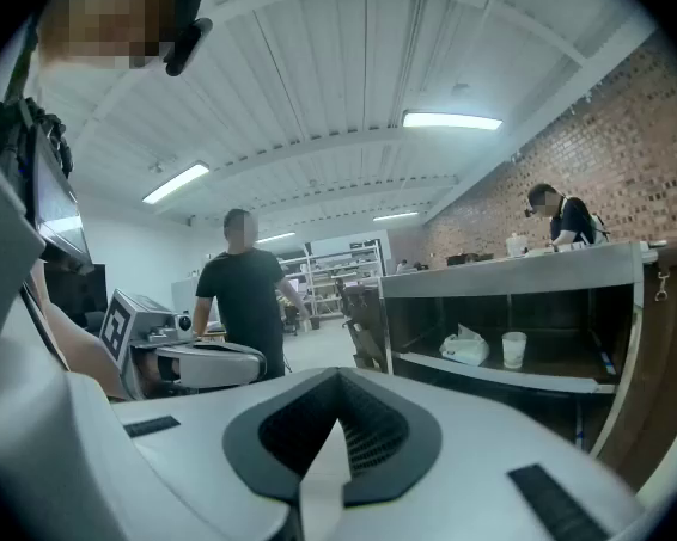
Estimate how far the spot at (307,122) lies from the spot at (407,299) in the physical scene. Use meters. Just the number.
2.05
I need the actual distance from the spot at (406,323) to the spot at (268,246), not the on-screen one. Use meters. Just the number.
4.10
How far away from the viewer does the spot at (311,158) sit in meters? Just the number.
2.26
Going by depth from the camera, is the spot at (257,185) the nearer one relative to the spot at (407,299)? Write 1 for yes and 0 for no.
0
Which one is more in the foreground, the spot at (268,246) or the spot at (307,122)?
spot at (307,122)
Let me know the depth of the spot at (325,275). Use meters. Just the number.
4.11
Tell me the distance between the spot at (311,158) and the spot at (325,275). Use meters. Just the number.
2.49
The spot at (406,323) — depth in meters? Just the number.
0.71
